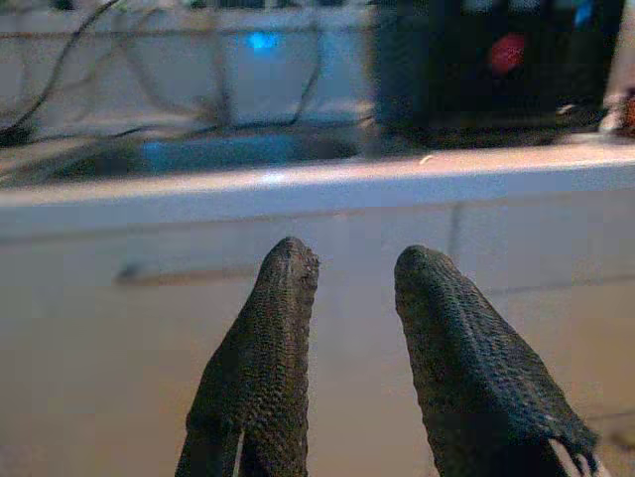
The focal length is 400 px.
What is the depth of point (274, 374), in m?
0.062
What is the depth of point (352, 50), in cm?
80.6
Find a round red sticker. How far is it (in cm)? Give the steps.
Location: (506, 54)
Edges: (507, 35), (507, 73)
Apparent span = 73 - 35 = 38 px
Physical span ≈ 4.9 cm
Distance = focal length × physical span / apparent span = 400 × 4.9 / 38 = 51.6 cm
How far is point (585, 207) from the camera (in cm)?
46.2
